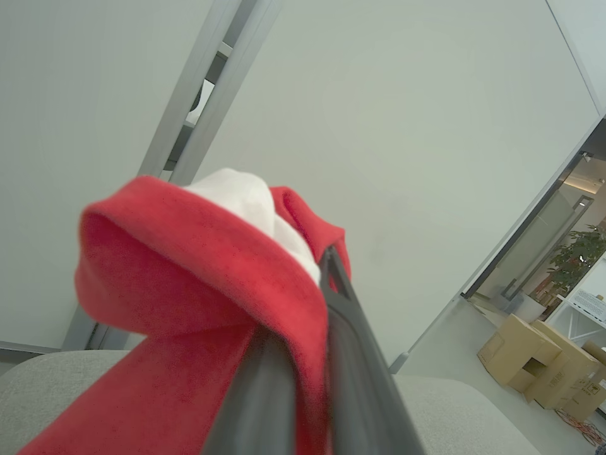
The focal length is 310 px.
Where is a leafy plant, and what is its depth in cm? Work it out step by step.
Pixel: (584, 252)
Edge pixels: (553, 283), (598, 229)
Span in the image = sqrt((598 - 553)**2 + (283 - 229)**2) = 70 px
Real span ~ 81.0 cm
Distance = focal length * real span / span in the image = 310 * 81.0 / 70 = 358.7 cm
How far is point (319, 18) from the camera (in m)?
0.532
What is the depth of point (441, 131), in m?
0.745
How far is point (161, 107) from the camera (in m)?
0.508
